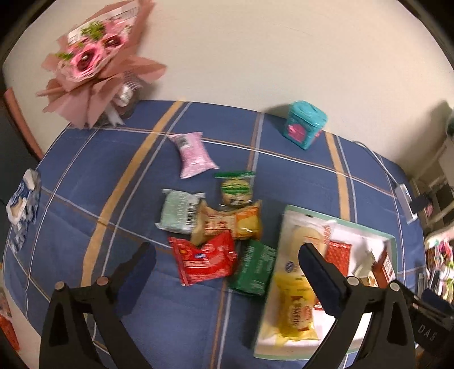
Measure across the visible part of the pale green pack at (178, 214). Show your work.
Actual size ~ 6.3 cm
Opposite edges: (175, 232), (184, 191)
Size in the image = sqrt((184 - 175)**2 + (232 - 191)**2) = 42 px
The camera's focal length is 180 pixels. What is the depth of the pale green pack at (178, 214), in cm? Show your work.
Distance from the camera = focal length * actual size / size in the image = 180 * 6.3 / 42 = 27.0 cm
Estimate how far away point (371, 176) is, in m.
0.355
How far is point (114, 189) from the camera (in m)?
0.283
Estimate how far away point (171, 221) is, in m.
0.241
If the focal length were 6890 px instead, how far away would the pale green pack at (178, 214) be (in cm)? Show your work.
Distance from the camera = focal length * actual size / size in the image = 6890 * 6.3 / 42 = 1033.5 cm
